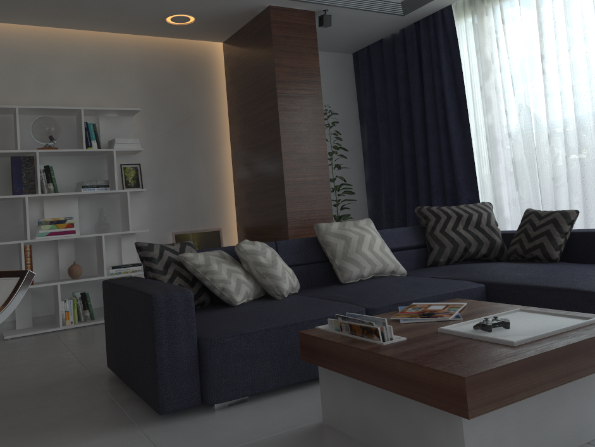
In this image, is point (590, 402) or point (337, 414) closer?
point (590, 402)

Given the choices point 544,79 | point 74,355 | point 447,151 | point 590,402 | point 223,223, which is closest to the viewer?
point 590,402

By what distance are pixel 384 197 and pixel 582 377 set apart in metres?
4.50

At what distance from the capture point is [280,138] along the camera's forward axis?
463 centimetres

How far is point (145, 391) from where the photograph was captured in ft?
7.91

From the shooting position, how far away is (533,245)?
3.61m

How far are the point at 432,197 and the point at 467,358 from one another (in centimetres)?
398

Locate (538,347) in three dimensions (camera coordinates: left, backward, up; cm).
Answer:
(-67, -157, -34)

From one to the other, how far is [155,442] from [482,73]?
4.06 meters

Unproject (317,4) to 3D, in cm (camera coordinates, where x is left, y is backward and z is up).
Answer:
(-17, -466, 188)

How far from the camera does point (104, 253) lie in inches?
186

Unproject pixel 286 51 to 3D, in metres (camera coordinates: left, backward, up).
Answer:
(0.10, -4.68, 1.47)

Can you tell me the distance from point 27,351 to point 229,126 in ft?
8.87

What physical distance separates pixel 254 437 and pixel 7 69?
4058mm

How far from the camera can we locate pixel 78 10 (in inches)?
173

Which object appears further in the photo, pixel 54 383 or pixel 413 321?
pixel 54 383

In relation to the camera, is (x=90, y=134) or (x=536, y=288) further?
(x=90, y=134)

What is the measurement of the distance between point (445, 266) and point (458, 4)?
265cm

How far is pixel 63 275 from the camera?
4837 mm

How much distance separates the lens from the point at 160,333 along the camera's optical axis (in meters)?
2.25

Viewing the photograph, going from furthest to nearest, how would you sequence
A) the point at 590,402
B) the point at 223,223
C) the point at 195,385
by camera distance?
the point at 223,223 → the point at 195,385 → the point at 590,402

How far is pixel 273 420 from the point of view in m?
2.17

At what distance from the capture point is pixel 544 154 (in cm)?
443
